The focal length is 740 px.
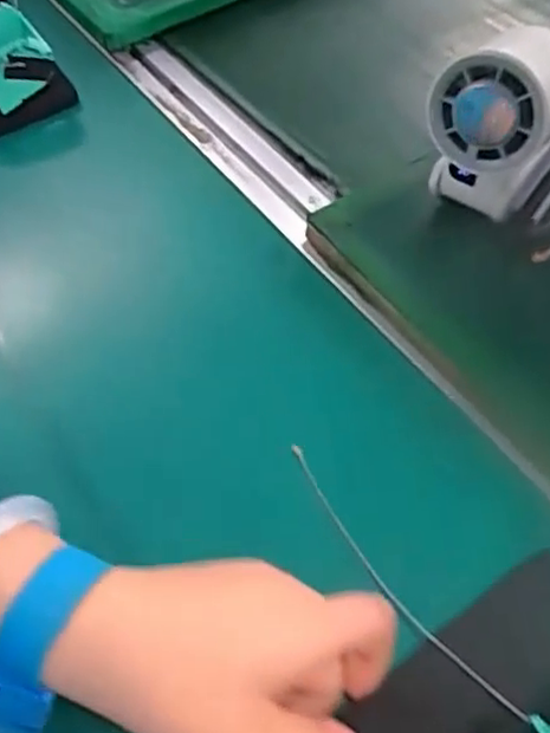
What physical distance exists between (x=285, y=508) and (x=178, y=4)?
402 mm

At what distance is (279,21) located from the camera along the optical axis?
1.981 ft

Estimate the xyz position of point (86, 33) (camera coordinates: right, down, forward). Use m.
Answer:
(-0.151, -0.269, 0.576)

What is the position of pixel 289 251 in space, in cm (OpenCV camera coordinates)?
(0.8, -7.0, 44.0)

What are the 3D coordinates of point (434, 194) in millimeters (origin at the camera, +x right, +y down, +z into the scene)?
(91, -99, 421)

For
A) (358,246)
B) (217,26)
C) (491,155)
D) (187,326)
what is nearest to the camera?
(491,155)

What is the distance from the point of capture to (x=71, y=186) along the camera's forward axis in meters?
0.494

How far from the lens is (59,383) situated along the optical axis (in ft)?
1.601

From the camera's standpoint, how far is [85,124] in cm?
51.2

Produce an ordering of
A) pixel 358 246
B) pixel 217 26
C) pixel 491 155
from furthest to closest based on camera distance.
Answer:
pixel 217 26 → pixel 358 246 → pixel 491 155

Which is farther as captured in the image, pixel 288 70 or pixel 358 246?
pixel 288 70

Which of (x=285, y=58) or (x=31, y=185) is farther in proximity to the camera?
(x=285, y=58)

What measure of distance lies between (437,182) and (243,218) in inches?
4.70

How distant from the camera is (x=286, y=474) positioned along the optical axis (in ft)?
1.477

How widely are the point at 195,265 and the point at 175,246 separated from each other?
19 millimetres

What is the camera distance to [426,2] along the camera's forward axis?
0.608 metres

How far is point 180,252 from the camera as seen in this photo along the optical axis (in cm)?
47.2

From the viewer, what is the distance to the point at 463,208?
42.3 centimetres

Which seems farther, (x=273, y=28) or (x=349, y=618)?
(x=273, y=28)

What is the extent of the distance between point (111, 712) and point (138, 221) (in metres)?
0.311

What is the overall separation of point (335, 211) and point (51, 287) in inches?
7.82

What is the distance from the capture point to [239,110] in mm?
517

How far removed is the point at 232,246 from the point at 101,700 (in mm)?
279
